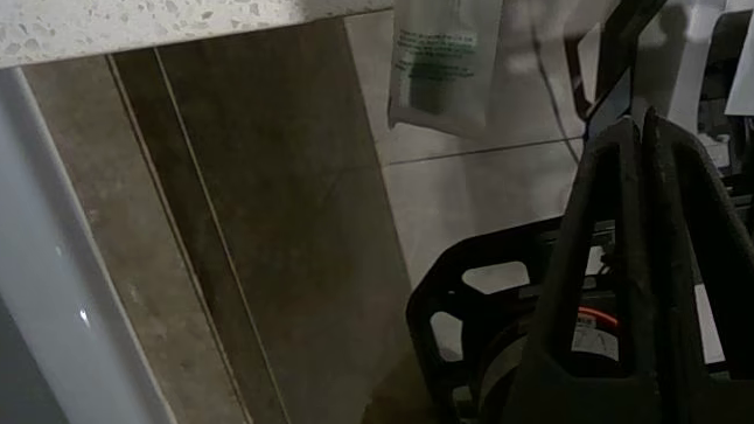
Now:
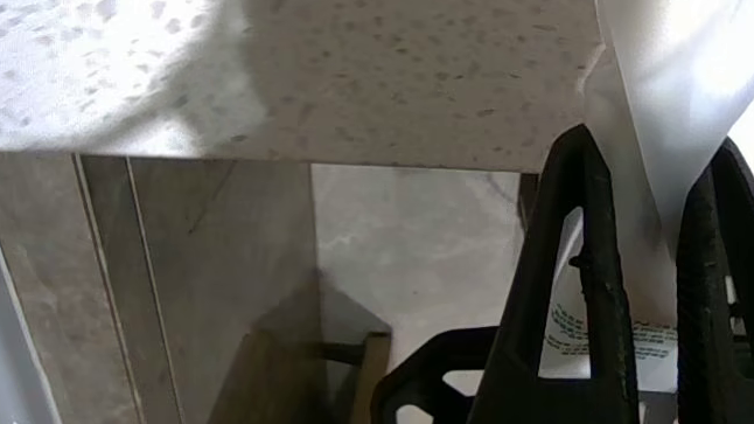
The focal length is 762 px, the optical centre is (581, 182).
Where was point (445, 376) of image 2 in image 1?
[464, 275]
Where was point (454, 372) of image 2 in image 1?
[471, 270]
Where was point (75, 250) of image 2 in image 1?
[172, 278]
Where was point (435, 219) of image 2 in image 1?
hidden
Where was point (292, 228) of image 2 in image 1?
[386, 289]
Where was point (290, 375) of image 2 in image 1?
out of view
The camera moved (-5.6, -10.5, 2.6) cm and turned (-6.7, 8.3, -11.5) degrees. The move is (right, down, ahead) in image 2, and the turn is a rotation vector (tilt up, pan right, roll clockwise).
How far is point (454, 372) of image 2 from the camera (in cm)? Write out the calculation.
Match in image 1: (471, 270)
Lens distortion: small
With the camera's turn undone = (471, 270) rotated by (6.7, -8.3, 11.5) degrees = (350, 147)
Shift in y = 147 - 372 = -225 px
Pixels from centre = 147 - 182 = -35 px
Depth = (focal length * move down - pixels from centre * move ahead) / shift = (762 * (-10.5) - (-35) * 2.6) / (-225) = (-8001 - (-91)) / (-225) = -7910 / (-225) = 35.2 cm
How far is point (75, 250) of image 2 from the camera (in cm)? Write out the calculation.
Match in image 1: (172, 278)
Lens distortion: small
With the camera's turn undone = (172, 278) rotated by (6.7, -8.3, 11.5) degrees = (15, 91)
Shift in y = 91 - 250 = -159 px
Pixels from centre = 91 - 182 = -91 px
Depth = (focal length * move down - pixels from centre * move ahead) / shift = (762 * (-10.5) - (-91) * 2.6) / (-159) = (-8001 - (-236.6)) / (-159) = -7764.4 / (-159) = 48.8 cm
